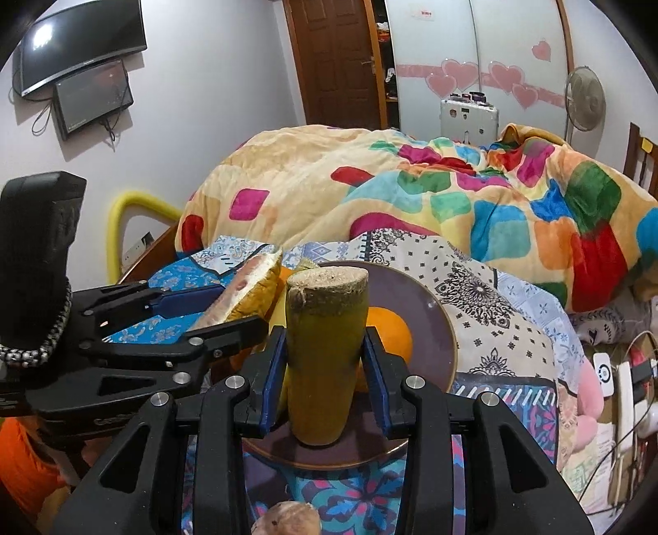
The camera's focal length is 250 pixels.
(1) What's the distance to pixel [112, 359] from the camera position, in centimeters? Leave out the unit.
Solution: 8.3
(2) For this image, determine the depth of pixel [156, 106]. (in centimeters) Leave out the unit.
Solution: 95.0
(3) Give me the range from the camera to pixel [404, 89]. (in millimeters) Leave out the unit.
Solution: 1401
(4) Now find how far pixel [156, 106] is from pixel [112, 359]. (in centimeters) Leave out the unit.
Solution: 152.2
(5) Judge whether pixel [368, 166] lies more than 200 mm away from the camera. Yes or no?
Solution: Yes
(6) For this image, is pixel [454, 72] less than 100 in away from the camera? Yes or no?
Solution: Yes
